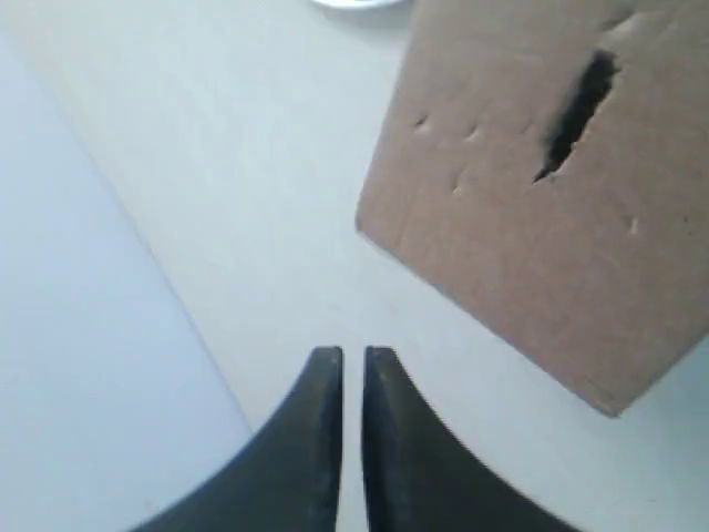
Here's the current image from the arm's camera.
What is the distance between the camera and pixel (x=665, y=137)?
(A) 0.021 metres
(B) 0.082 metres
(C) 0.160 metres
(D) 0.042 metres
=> (C)
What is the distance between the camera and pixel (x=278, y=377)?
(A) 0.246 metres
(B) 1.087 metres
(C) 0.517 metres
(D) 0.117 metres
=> (C)
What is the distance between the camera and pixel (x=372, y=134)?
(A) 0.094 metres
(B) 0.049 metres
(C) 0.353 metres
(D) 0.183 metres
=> (C)
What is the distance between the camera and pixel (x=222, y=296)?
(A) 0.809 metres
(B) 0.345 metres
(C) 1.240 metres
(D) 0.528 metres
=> (D)
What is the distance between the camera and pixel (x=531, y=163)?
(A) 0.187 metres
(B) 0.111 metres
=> (A)
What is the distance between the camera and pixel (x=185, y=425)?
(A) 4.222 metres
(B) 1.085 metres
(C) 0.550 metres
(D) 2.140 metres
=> (C)
